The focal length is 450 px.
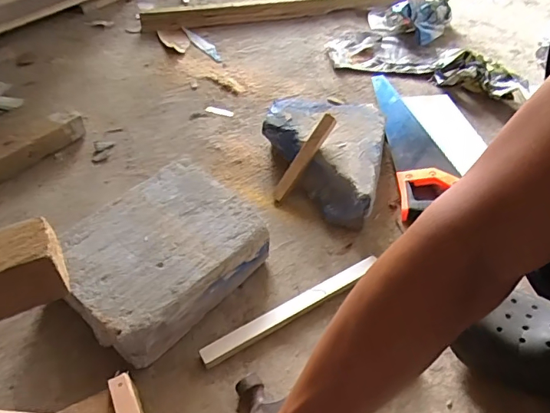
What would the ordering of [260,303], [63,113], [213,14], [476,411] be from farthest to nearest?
1. [213,14]
2. [63,113]
3. [260,303]
4. [476,411]

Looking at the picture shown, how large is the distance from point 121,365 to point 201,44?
0.81m

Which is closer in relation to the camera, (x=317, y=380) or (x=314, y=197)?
(x=317, y=380)

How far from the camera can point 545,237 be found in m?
0.25

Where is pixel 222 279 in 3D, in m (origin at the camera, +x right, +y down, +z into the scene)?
(-0.067, 0.093, 0.579)

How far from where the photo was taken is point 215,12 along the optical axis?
1193 mm

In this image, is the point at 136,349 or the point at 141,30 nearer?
the point at 136,349

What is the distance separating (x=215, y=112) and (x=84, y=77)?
0.32 m

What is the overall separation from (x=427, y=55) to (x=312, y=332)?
81.1 centimetres

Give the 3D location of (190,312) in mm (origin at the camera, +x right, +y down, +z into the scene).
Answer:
(-103, 129, 561)

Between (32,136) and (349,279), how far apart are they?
1.912 feet

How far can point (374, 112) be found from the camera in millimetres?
802

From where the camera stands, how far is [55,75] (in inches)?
40.05

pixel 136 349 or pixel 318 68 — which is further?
pixel 318 68

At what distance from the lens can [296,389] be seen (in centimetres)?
33.7

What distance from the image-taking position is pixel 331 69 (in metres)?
1.05

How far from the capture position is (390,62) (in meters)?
1.07

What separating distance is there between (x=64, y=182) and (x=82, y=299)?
1.022ft

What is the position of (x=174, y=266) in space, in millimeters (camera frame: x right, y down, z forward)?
(-124, 74, 567)

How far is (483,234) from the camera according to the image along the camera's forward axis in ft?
0.86

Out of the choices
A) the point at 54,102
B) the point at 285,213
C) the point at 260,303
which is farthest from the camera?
the point at 54,102

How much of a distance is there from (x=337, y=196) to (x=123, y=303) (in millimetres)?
339

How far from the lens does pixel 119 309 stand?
52.4 cm
